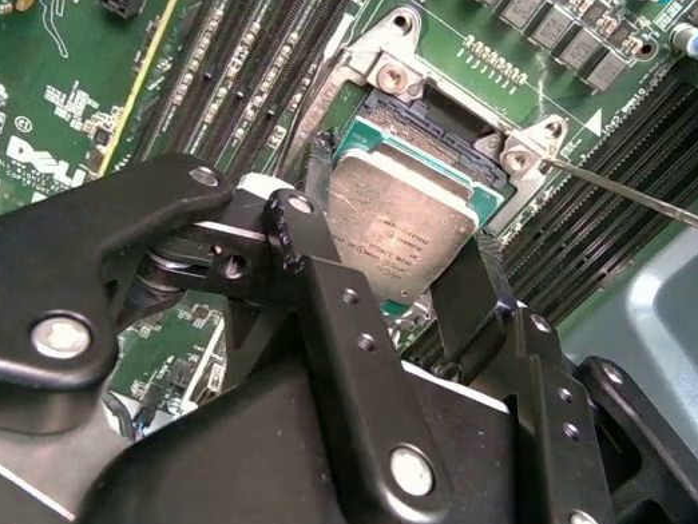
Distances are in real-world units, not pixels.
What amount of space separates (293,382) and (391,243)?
0.235 ft

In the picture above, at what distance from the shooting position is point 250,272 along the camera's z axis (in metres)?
0.11

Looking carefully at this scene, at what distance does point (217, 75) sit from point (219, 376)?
0.12 meters

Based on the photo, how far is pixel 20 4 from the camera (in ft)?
0.43

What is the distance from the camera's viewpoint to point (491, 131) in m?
0.16

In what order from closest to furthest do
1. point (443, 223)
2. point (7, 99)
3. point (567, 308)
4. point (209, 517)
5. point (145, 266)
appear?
point (209, 517), point (145, 266), point (443, 223), point (7, 99), point (567, 308)

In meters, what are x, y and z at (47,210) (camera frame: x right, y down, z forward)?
(-0.045, -0.008, 0.078)

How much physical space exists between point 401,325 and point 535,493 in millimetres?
129

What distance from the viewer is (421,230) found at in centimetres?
13.9

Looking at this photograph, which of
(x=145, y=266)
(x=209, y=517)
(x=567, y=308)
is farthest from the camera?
(x=567, y=308)

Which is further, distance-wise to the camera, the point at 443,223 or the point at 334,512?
the point at 443,223

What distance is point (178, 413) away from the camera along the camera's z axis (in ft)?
0.77

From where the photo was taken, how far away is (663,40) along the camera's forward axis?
143mm

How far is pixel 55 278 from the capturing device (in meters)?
0.07

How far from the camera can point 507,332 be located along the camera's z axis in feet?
0.39

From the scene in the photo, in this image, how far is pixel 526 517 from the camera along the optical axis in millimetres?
73

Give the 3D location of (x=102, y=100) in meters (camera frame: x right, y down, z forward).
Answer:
(-0.075, -0.049, 0.159)

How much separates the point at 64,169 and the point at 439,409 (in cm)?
14.8

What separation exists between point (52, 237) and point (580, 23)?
138 mm

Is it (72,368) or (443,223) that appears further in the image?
(443,223)

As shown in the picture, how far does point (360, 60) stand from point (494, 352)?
87mm

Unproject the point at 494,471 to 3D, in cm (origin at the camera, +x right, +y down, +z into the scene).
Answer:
(2.2, 3.1, 8.0)

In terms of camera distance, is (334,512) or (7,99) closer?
(334,512)
